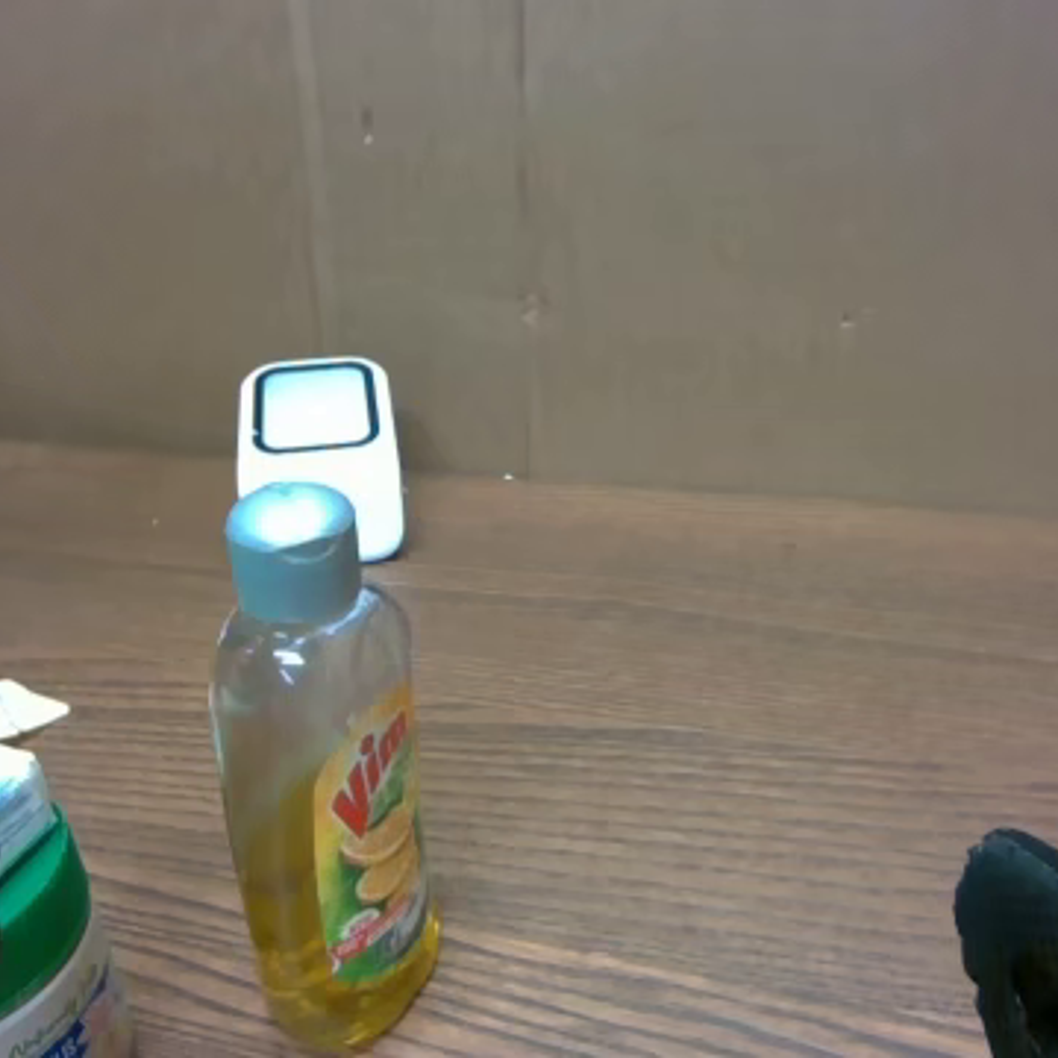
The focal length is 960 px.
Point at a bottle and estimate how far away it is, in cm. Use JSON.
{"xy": [315, 715], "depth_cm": 23.6}
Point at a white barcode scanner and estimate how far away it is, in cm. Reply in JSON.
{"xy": [315, 401], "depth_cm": 57.1}
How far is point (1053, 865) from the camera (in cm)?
8.1
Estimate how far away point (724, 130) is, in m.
0.534
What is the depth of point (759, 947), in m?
0.304
